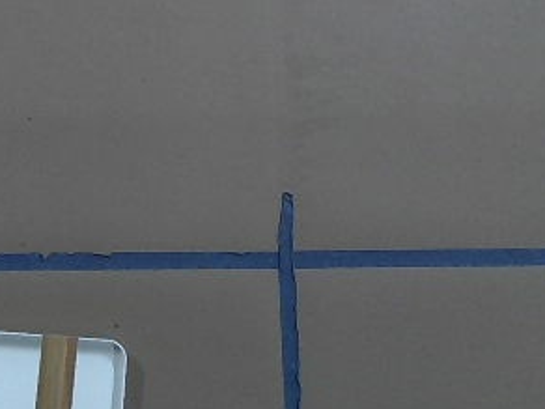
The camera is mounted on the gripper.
**Depth estimate for the spot at pixel (439, 165), please. Reply in plain English.**
The spot at pixel (439, 165) has a depth from the camera of 51.4 centimetres.

**Tell me the distance from the viewpoint to the spot at pixel (21, 232). Reply in plain English.**
The spot at pixel (21, 232) is at a depth of 46.6 centimetres.

**Estimate depth: the spot at pixel (77, 376). Reply in plain English.**
From where the picture was taken, the spot at pixel (77, 376) is about 45.5 centimetres away.

**Work out how far the spot at pixel (336, 219) is from the camera's viewpoint. Reply in plain English.**
The estimated depth of the spot at pixel (336, 219) from the camera is 49.8 centimetres.

**More than 100 centimetres between the camera and the spot at pixel (516, 191)? Answer yes or no.**
No

